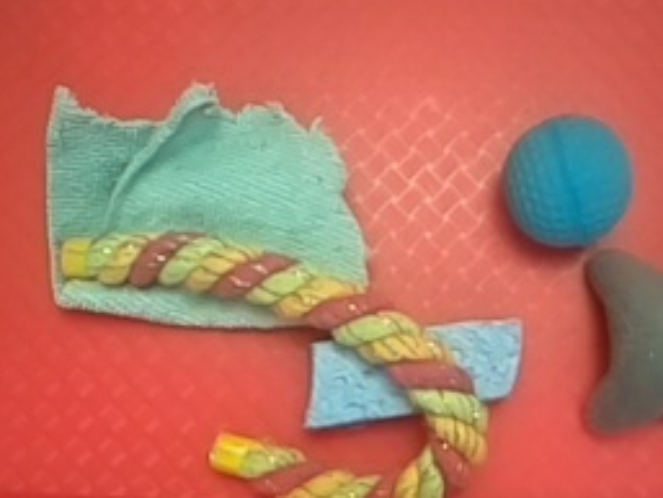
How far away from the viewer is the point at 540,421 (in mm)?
274

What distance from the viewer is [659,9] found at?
0.29m

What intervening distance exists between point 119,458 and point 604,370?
16.4 centimetres

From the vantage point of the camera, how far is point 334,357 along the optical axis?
0.26m

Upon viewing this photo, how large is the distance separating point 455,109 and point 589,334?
0.09 meters

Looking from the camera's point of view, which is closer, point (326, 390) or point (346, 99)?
point (326, 390)

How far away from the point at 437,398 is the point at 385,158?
89 millimetres

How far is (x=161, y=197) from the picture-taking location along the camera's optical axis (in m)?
0.28

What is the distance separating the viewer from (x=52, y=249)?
28.3 cm

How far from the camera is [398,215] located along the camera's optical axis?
11.37 inches

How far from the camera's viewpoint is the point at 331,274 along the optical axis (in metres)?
0.27

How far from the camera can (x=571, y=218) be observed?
0.26 meters

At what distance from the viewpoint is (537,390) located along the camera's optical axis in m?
0.28

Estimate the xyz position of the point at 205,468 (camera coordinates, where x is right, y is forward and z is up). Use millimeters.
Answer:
(-42, 280, -72)

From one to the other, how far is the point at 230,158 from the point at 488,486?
0.14 m

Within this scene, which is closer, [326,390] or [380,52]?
[326,390]

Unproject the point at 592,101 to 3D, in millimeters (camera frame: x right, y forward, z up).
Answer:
(89, 291, 51)

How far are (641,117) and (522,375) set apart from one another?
0.10 metres

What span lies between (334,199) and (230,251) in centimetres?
3.6

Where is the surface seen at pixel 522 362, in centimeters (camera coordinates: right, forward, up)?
(6.3, 27.8, -3.7)
